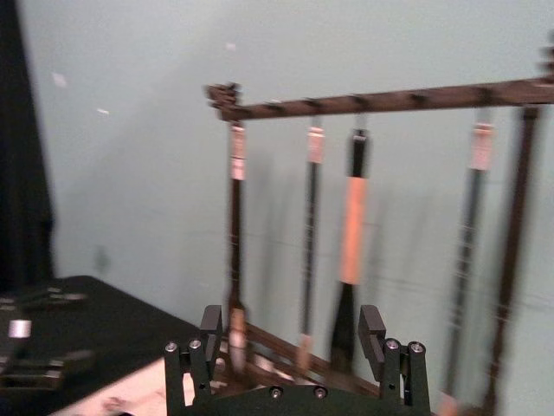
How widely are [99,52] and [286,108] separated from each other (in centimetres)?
59.0

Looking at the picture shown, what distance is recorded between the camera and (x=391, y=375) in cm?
12.4

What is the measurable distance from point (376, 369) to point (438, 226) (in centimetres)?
25.4

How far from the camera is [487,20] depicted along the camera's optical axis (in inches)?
12.10

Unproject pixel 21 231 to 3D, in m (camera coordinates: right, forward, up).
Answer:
(-0.607, 0.808, -0.057)

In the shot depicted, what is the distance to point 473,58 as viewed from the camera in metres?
0.316

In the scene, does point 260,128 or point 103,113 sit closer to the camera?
point 260,128

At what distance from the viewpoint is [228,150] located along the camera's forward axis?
0.516 metres

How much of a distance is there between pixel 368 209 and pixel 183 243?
34.3 centimetres

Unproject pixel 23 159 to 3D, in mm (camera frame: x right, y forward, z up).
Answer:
(-598, 805, 115)

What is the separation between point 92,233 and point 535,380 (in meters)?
0.831

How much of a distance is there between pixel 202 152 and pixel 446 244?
37.6 cm

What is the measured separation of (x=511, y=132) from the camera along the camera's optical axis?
0.998 feet

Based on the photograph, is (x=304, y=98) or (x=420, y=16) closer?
(x=420, y=16)

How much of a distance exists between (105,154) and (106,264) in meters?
0.248

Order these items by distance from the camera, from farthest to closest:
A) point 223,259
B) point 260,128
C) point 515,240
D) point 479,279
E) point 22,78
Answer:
point 22,78 > point 223,259 > point 260,128 > point 479,279 > point 515,240

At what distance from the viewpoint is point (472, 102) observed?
0.690ft

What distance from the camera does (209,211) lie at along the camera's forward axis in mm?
552

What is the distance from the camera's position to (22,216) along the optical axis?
31.89 inches

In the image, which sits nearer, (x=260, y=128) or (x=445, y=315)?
(x=445, y=315)

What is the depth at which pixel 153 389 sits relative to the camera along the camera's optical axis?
0.427 metres

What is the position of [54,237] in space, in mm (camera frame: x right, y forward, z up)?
(-580, 888, -78)

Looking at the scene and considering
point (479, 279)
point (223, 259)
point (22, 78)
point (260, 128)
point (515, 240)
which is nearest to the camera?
point (515, 240)
